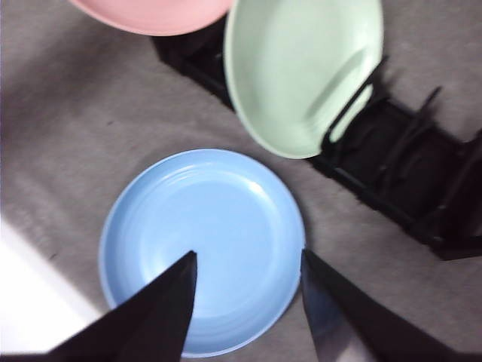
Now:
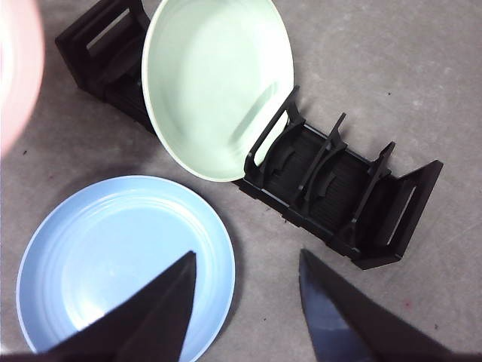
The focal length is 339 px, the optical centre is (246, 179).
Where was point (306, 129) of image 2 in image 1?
[390, 105]
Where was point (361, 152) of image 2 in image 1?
[451, 132]
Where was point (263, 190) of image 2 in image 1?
[338, 169]
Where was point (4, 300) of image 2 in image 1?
[88, 259]
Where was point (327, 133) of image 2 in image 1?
[415, 110]
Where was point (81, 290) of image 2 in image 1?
[158, 255]
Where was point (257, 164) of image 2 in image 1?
[334, 140]
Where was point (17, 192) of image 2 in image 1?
[104, 160]
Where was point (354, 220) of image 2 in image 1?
[442, 207]
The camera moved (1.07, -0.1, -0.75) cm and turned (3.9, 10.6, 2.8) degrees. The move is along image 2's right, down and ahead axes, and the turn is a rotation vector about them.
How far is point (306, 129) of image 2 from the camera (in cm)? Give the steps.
In image 1: (390, 105)
Lens distortion: small
With the camera's turn undone = (390, 105) rotated by (-3.9, -10.6, -2.8) degrees = (316, 127)
Parallax in x = 316 - 306 = 10 px
Pixels from centre = 316 - 246 = 70 px
Depth = (focal length * move right - pixels from centre * move ahead) / parallax = (339 * 1.07 - 70 * (-0.75)) / 10 = (362.73 - (-52.5)) / 10 = 415.23 / 10 = 41.5 cm
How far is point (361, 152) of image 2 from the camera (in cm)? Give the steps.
In image 1: (451, 132)
Lens distortion: small
With the camera's turn undone = (451, 132) rotated by (-3.9, -10.6, -2.8) degrees = (370, 151)
Parallax in x = 370 - 361 = 9 px, too small to triangulate
Depth: about 43.2 cm
